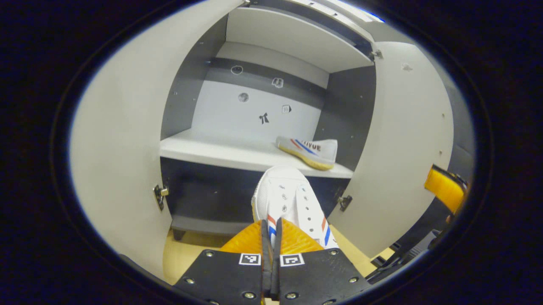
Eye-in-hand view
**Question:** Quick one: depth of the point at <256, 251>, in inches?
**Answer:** 2.7 inches

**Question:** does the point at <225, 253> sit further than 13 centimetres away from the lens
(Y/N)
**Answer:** N

